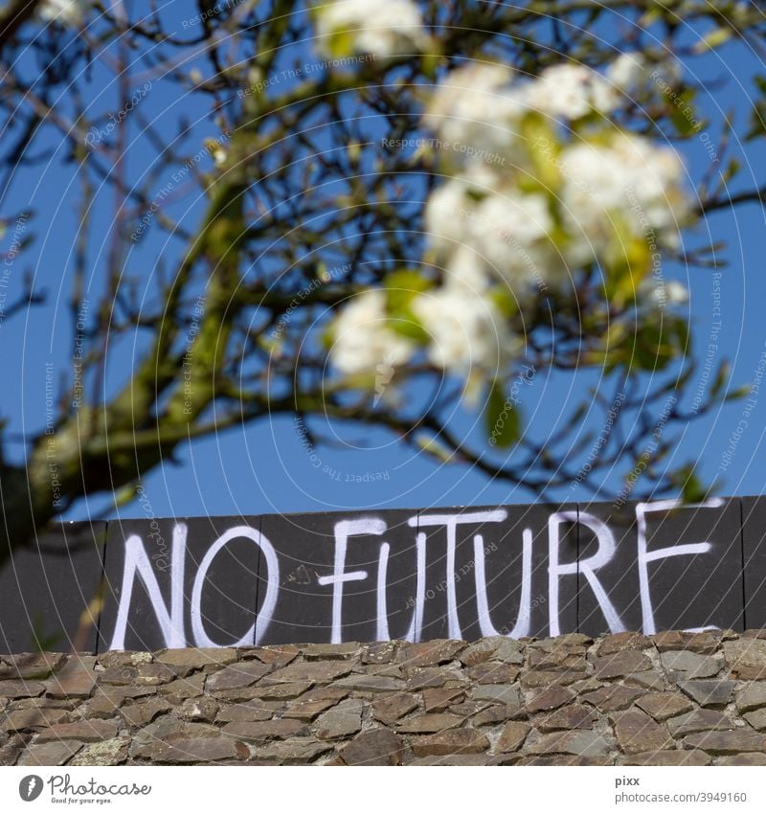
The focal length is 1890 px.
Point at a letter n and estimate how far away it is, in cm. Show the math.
Location: (153, 590)
Opposite edges: (165, 644), (174, 526)
Span in pixels = √((174 − 165)² + (644 − 526)²) = 118 px
True span ≈ 31.1 cm
Distance = focal length × true span / span in pixels = 1890 × 31.1 / 118 = 498.1 cm
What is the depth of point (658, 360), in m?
2.38
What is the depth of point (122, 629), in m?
5.05
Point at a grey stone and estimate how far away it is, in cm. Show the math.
Location: (570, 744)
Opposite edges: (525, 745), (608, 743)
Span in pixels = √((608 − 525)² + (745 − 743)²) = 83 px
True span ≈ 21.9 cm
Distance = focal length × true span / span in pixels = 1890 × 21.9 / 83 = 498.7 cm
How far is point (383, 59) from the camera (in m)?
2.50
